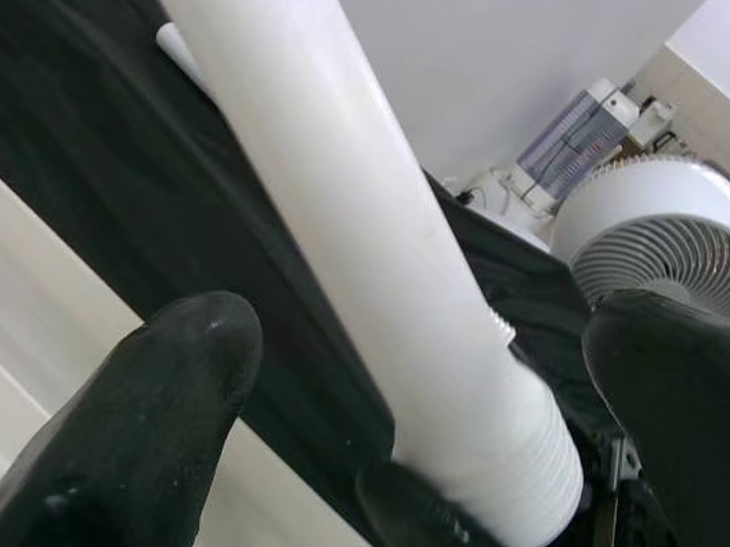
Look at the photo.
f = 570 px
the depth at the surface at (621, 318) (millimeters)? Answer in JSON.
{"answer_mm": 90}
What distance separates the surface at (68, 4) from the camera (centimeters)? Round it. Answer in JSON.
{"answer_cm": 40}
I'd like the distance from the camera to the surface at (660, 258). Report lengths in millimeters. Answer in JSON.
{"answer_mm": 722}
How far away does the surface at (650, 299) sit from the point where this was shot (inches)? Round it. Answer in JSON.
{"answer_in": 4}
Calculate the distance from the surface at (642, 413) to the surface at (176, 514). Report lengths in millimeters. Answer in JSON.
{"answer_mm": 69}
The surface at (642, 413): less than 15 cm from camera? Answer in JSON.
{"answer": true}
